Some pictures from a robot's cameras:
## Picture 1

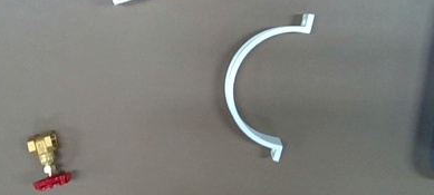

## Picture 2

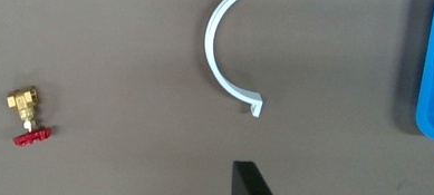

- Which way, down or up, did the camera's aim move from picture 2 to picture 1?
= up
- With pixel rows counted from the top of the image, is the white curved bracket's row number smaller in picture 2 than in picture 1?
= yes
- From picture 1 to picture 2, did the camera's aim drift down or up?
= down
